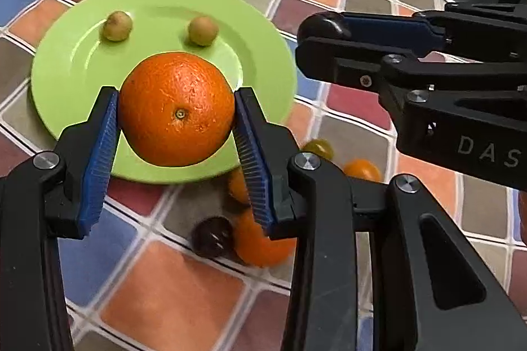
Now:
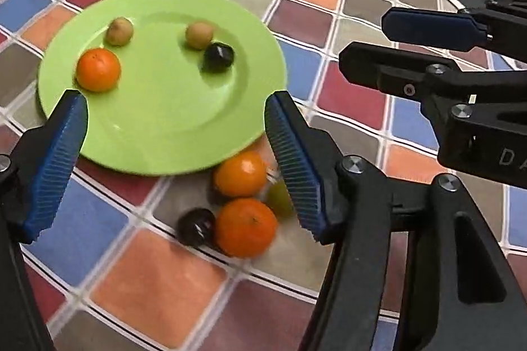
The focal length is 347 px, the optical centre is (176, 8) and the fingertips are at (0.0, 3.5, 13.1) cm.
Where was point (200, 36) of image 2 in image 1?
[204, 31]
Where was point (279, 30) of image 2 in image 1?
[283, 27]
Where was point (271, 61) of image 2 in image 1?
[279, 59]
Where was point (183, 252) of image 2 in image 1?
[197, 264]
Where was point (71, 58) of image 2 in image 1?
[66, 54]
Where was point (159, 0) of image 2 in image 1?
out of view
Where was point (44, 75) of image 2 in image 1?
[38, 72]
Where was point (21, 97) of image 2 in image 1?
[12, 97]
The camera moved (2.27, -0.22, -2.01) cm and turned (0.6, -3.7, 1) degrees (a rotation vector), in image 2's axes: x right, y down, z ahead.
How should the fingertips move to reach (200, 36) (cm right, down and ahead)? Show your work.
Same point in image 1: (204, 31)
Lens distortion: small
Corrected for the turn = (204, 31) rotated by (-0.6, 3.7, -1) degrees = (227, 34)
Parallax in x = 227 - 200 = 27 px
Pixels from centre = 227 - 176 = 51 px
Depth = (focal length × move right - pixels from centre × move ahead) / parallax = (347 × 2.27 - 51 × (-2.01)) / 27 = (787.69 - (-102.51)) / 27 = 890.2 / 27 = 33.0 cm
Right of the camera = (x - centre x) × depth / focal length = (200 - 176) × 33.0 / 347 = 2.3 cm
Down from the camera = (y - centre y) × depth / focal length = (36 - 8) × 33.0 / 347 = 2.7 cm
From the fingertips = (right, down, depth) - fingertips = (2.3, 2.7, 33.0) - (0.0, 3.5, 13.1) = (2.3, -0.8, 19.9) cm
If I closed now, would that point be between the fingertips? no
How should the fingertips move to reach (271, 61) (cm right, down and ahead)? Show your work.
Same point in image 1: (279, 59)
Lens distortion: small
Corrected for the turn = (279, 59) rotated by (-0.6, 3.7, -1) degrees = (305, 62)
Parallax in x = 305 - 271 = 34 px
Pixels from centre = 305 - 176 = 129 px
Depth = (focal length × move right - pixels from centre × move ahead) / parallax = (347 × 2.27 - 129 × (-2.01)) / 34 = (787.69 - (-259.29)) / 34 = 1046.98 / 34 = 30.8 cm
Right of the camera ≈ 8.8 cm
Down from the camera ≈ 4.9 cm
From the fingertips = (right, down, depth) - fingertips = (8.8, 4.9, 30.8) - (0.0, 3.5, 13.1) = (8.8, 1.4, 17.7) cm
If I closed now, would that point be between the fingertips? no
